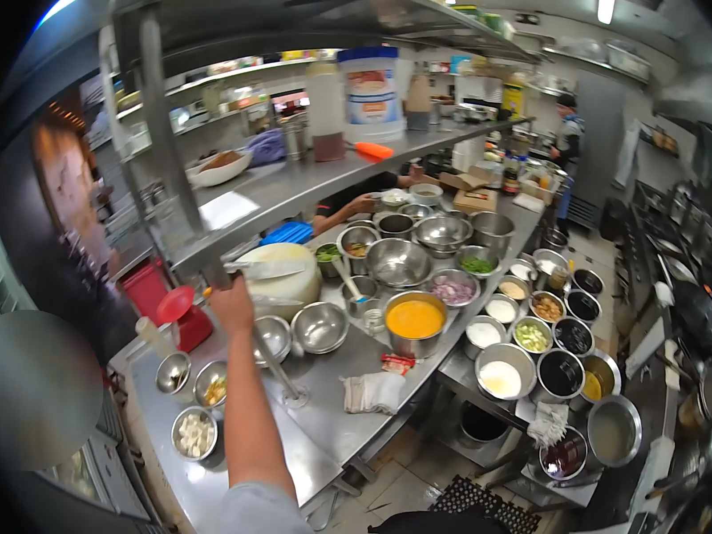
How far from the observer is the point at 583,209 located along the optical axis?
2002mm

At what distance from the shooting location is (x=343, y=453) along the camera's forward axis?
1.764ft

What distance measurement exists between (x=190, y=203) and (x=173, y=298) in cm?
59.8

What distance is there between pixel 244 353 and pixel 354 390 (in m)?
0.358

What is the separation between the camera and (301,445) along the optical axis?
0.558m

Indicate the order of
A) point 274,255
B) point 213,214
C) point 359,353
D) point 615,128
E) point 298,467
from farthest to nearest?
point 615,128
point 274,255
point 359,353
point 298,467
point 213,214

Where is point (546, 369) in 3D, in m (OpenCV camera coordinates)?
(0.507, 0.275, 0.566)

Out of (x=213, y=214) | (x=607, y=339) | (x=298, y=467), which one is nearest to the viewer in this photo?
(x=213, y=214)

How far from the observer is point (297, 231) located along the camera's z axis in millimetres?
2069

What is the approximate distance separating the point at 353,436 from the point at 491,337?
1.568 feet

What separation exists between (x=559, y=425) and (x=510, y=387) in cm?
20.6

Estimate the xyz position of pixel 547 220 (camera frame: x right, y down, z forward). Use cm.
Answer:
(129.6, -33.7, 151.9)

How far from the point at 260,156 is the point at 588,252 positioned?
116.86 inches

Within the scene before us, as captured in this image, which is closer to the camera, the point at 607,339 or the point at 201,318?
the point at 201,318

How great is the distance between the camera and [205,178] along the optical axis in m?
0.499

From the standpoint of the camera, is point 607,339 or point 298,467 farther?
point 607,339

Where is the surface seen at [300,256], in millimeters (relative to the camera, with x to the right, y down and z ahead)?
(-199, -40, 971)

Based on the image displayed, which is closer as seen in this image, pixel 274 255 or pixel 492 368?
pixel 492 368

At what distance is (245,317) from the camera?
1.347ft

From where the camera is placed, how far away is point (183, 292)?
2.556 ft

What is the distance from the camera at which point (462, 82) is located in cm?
118.7

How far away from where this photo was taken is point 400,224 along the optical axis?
43.06 inches

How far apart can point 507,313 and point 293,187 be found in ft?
2.376
